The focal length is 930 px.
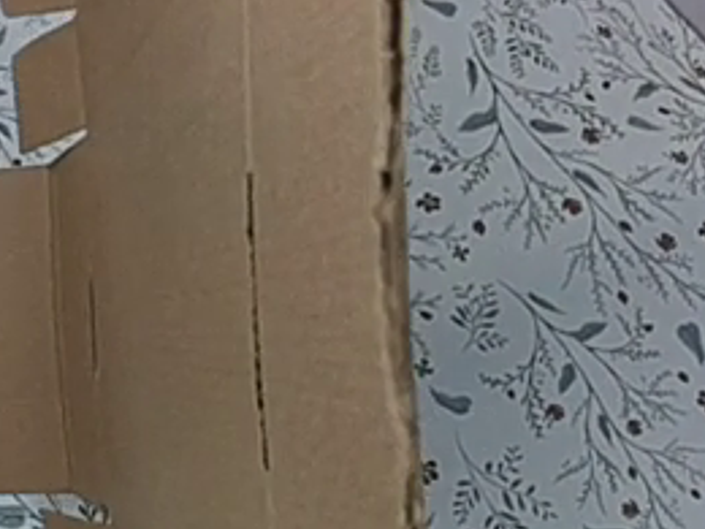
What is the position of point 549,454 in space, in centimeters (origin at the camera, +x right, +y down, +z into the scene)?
(12.0, 11.6, 55.1)

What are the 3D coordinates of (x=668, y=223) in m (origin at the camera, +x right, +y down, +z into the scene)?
(0.233, -0.031, 0.656)

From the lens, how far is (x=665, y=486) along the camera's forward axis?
543mm

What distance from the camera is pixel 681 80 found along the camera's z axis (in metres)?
0.743

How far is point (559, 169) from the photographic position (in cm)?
67.5

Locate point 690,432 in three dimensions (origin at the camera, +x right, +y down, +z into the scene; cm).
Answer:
(21.9, 10.8, 56.6)

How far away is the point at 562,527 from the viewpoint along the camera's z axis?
525 millimetres

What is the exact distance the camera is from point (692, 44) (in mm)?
769

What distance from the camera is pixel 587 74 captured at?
0.734 meters

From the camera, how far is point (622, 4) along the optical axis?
0.789m

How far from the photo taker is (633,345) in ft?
1.957

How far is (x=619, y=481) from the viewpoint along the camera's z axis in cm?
54.4
